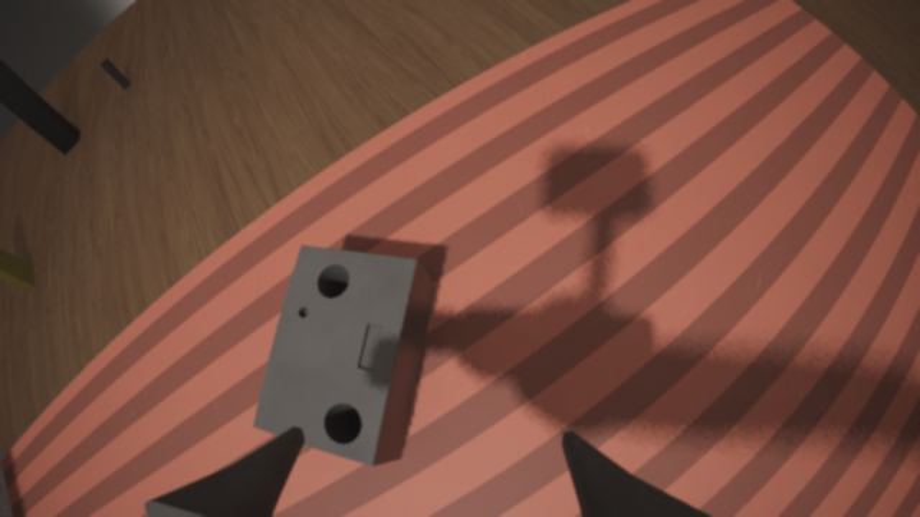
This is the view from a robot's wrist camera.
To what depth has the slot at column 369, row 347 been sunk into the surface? 0.3 cm
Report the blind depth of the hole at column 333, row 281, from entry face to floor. 2.7 cm
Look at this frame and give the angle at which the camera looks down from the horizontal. 66°
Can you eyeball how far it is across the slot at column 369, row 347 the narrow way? 0.9 cm
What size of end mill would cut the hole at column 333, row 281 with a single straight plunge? 2.0 cm
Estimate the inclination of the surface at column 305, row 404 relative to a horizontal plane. 0°
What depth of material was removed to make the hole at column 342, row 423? 3.1 cm
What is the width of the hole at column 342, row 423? 2.1 cm
